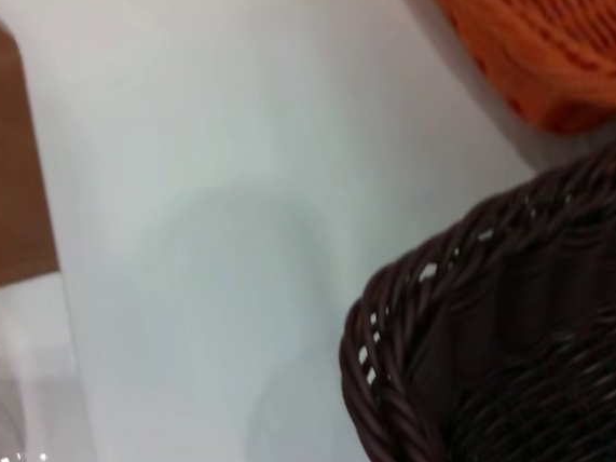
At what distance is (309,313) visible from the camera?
0.885 ft

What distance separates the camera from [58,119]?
295mm

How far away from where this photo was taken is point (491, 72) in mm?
288

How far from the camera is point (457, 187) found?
28.5 centimetres

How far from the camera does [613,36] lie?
307 millimetres

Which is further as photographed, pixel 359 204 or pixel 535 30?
pixel 359 204

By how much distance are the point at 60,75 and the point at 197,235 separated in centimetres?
10.1

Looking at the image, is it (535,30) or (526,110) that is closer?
(535,30)

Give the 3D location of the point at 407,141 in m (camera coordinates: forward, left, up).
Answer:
(0.293, -0.044, 0.040)

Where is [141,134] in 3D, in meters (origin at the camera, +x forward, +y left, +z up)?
(0.293, 0.074, 0.043)

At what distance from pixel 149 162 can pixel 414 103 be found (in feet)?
0.401

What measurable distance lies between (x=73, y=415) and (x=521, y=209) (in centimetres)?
18.4

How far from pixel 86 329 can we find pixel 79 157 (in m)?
0.077

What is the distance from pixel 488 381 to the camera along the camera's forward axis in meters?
0.250

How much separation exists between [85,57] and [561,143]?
0.719 ft

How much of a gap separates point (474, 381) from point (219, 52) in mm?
184

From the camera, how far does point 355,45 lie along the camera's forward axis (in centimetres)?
30.8

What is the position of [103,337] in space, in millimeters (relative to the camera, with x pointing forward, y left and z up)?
(266, 83, -43)

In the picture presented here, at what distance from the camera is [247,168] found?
289 mm

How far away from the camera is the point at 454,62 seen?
304 mm
